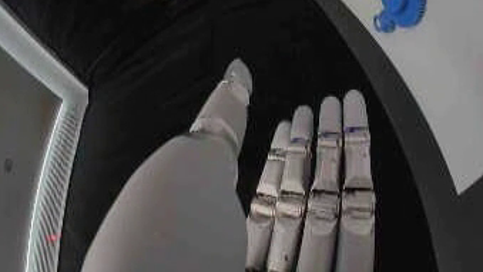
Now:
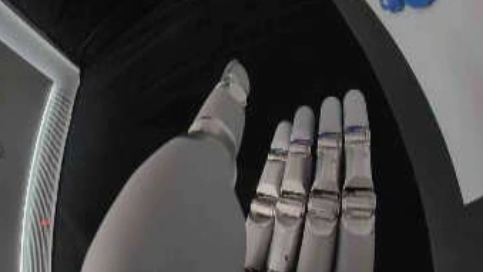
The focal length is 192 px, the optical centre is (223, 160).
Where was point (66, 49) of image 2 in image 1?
[75, 68]
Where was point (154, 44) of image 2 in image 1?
[162, 66]
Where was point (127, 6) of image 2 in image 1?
[135, 29]
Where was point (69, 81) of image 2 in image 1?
[77, 100]
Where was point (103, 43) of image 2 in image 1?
[111, 64]
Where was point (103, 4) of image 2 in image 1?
[112, 27]
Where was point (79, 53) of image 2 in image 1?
[88, 73]
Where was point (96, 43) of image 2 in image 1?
[104, 64]
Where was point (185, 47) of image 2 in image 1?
[193, 69]
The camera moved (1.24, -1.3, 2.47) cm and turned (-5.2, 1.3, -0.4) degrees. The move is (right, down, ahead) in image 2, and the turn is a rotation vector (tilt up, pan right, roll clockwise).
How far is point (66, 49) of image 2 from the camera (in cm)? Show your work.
Match in image 1: (75, 68)
Lens distortion: too large to triangulate
Depth ~ 127.2 cm
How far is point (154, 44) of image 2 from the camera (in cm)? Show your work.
Match in image 1: (162, 66)
Lens distortion: too large to triangulate
Depth ~ 108.2 cm
